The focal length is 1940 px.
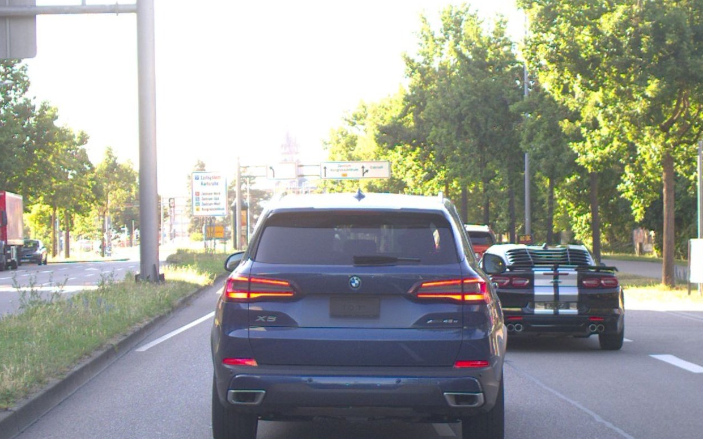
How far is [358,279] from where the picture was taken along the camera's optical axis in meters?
11.8

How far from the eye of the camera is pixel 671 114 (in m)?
41.9

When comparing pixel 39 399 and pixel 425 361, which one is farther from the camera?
pixel 39 399

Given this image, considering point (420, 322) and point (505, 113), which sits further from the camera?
point (505, 113)

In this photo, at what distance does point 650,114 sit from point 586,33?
224 cm

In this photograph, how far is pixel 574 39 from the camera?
42786mm

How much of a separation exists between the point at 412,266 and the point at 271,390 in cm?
114

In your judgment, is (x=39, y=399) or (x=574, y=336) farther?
(x=574, y=336)

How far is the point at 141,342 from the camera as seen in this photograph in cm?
2310

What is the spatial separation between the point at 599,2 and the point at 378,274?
32528 millimetres

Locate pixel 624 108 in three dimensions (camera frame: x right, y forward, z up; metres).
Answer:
(6.19, 44.19, 2.50)

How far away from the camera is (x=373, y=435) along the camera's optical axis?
40.3ft

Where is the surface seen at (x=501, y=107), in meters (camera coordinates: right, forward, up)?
(5.49, 71.34, 4.07)

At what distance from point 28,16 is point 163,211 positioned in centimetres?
506

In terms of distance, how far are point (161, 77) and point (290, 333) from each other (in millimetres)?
29581

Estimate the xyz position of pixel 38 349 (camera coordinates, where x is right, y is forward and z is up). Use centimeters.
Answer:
(-317, 1957, -130)

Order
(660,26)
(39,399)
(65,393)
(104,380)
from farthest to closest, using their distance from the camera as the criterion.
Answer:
(660,26) → (104,380) → (65,393) → (39,399)

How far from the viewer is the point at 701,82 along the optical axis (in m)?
41.7

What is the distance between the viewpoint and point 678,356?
23.5 metres

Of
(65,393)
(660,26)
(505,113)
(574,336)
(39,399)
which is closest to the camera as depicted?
(39,399)

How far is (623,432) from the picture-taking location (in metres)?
14.7

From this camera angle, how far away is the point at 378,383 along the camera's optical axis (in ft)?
38.7

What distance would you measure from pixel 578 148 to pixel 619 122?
8531mm
